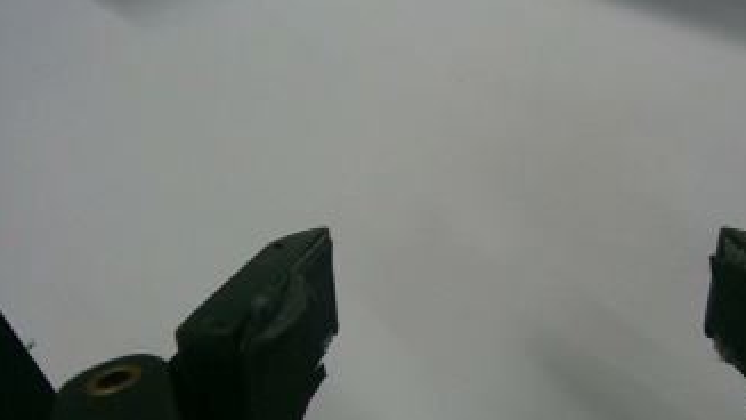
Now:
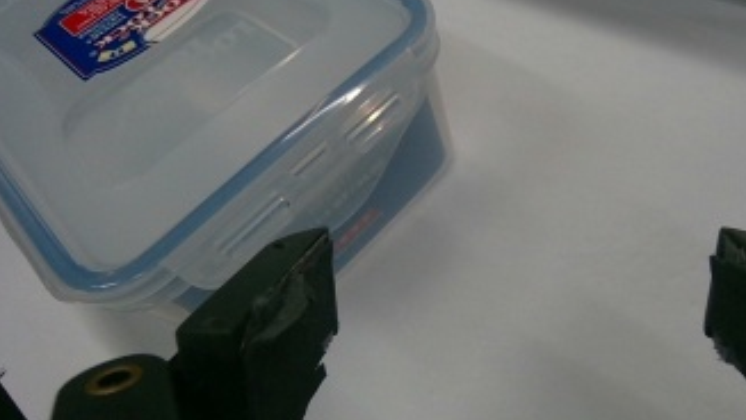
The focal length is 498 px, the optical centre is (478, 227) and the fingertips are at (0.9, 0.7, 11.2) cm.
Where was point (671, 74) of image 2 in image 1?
[712, 61]
